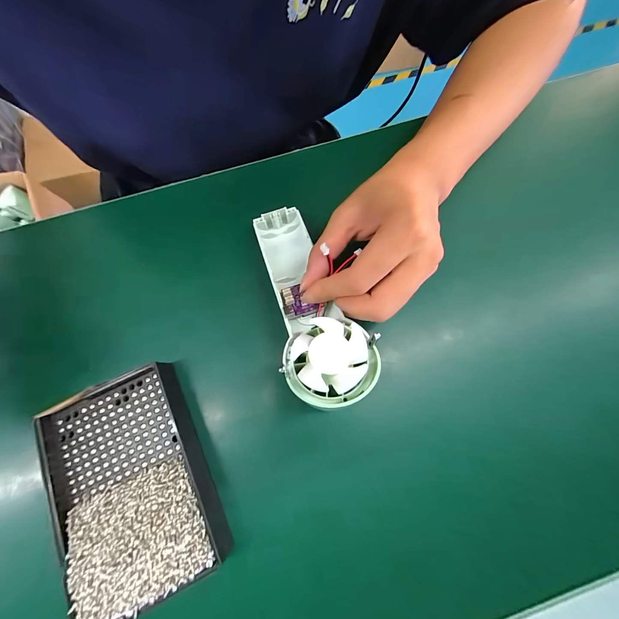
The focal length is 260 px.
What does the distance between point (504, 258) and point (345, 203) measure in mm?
478

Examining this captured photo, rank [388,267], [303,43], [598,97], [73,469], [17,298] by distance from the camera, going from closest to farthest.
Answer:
[388,267] < [73,469] < [303,43] < [17,298] < [598,97]

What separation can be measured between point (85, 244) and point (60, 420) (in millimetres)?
184

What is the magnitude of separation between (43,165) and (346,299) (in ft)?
3.662

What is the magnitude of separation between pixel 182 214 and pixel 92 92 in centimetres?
13.2

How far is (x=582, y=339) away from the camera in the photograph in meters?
0.195

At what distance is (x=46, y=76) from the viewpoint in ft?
0.597

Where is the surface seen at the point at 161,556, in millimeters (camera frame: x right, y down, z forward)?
(-89, 148, 159)

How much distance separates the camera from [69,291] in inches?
10.89

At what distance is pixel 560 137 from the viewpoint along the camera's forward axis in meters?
0.599

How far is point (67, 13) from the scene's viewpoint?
0.168m

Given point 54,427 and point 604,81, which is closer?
point 54,427

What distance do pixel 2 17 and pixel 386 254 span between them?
0.879ft

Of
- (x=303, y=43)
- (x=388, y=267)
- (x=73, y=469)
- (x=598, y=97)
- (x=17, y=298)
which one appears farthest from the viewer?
(x=598, y=97)

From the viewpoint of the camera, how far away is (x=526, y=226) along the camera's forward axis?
52.1 centimetres

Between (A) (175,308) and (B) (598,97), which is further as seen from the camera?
(B) (598,97)

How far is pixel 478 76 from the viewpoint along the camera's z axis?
0.734 feet

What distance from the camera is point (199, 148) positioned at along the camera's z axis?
265 mm

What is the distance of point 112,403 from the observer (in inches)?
7.69

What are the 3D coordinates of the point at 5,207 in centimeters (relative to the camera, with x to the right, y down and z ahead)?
(-74.7, -25.0, 65.1)

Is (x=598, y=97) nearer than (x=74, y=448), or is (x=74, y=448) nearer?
(x=74, y=448)

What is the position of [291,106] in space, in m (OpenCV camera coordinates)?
(-0.019, -0.206, 0.269)

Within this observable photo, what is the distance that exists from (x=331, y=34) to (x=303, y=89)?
0.049 meters
